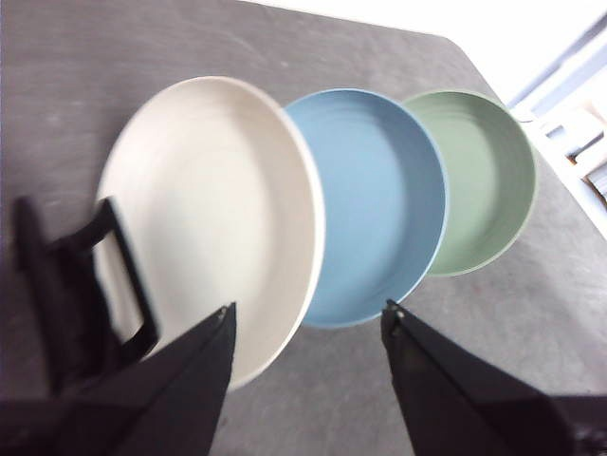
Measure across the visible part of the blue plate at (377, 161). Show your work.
True span ~ 18.7 cm
Edge pixels: (361, 90), (379, 312)
Span in the image = sqrt((379 - 361)**2 + (312 - 90)**2) = 223 px
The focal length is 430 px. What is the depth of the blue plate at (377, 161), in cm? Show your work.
Distance = focal length * true span / span in the image = 430 * 18.7 / 223 = 36.1 cm
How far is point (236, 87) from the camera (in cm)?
27.4
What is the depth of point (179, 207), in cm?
33.3
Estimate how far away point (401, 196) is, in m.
0.361
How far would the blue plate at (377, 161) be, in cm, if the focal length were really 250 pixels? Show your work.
Distance = focal length * true span / span in the image = 250 * 18.7 / 223 = 21.0 cm
